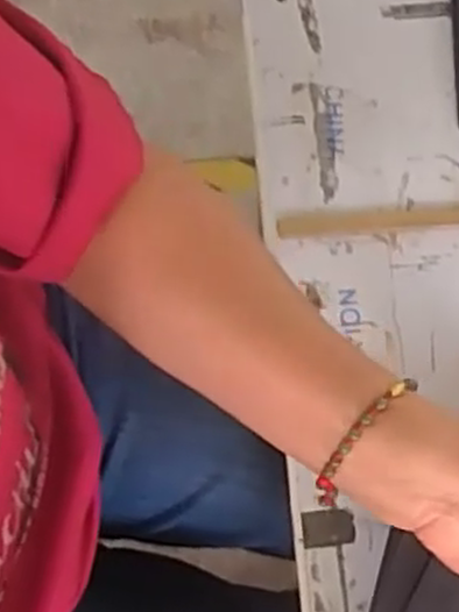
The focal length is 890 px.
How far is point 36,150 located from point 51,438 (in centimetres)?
18.4

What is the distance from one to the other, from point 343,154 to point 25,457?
298 mm

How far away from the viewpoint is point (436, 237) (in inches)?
22.77

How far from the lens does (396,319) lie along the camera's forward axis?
0.575m

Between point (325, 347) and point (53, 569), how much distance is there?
0.221 m

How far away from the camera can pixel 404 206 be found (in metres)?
0.585

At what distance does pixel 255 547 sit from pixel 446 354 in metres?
0.198

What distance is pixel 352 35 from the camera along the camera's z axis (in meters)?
0.621

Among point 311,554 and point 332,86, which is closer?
point 311,554

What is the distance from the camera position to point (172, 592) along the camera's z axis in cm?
62.2

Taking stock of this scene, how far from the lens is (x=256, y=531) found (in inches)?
24.25

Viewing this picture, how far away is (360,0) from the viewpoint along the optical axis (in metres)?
0.625

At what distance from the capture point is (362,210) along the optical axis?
584mm

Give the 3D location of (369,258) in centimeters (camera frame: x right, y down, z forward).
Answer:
(9.3, -3.1, 57.9)

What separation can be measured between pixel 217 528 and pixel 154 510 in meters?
0.047

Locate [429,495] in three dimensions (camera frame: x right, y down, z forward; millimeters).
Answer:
(82, 78, 357)

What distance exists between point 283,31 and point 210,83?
0.879m

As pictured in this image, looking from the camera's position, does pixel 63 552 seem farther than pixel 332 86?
No

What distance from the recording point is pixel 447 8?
2.029 ft

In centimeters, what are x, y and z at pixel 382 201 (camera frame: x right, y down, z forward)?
(10.3, -7.0, 58.9)
